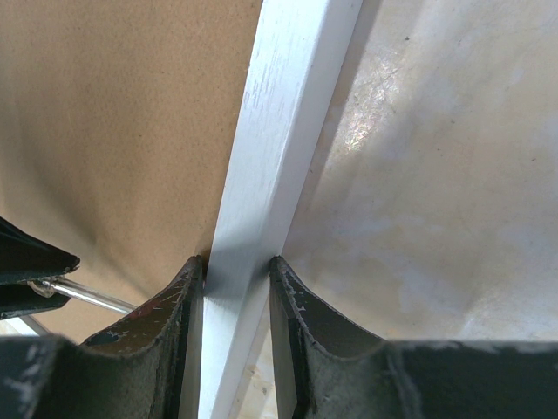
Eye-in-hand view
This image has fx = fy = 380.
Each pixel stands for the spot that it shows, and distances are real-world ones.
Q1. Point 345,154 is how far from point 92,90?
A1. 11.3 centimetres

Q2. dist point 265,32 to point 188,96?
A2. 4.5 centimetres

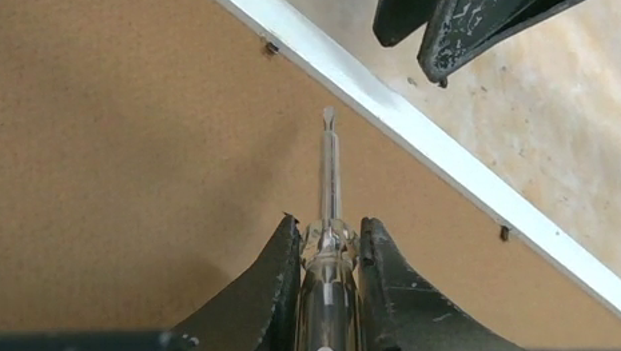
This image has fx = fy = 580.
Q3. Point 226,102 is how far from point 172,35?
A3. 2.7 centimetres

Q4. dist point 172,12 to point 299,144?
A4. 6.0 centimetres

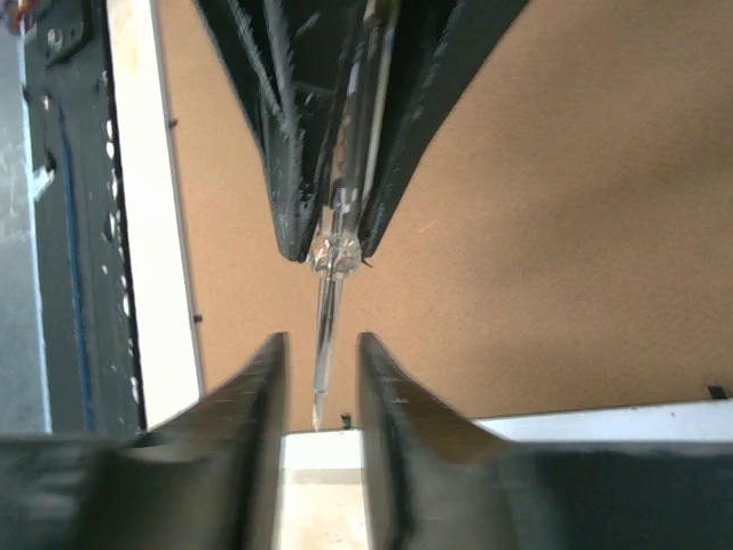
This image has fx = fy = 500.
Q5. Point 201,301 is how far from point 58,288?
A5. 19.3 centimetres

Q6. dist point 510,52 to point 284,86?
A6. 16.0 centimetres

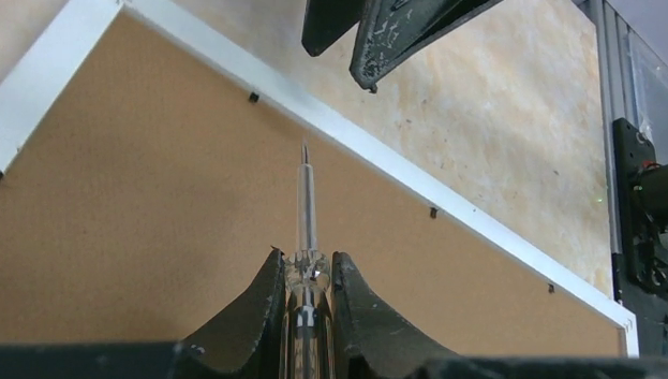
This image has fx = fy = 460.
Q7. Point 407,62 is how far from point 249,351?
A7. 31.7 centimetres

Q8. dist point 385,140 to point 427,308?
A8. 11.5 centimetres

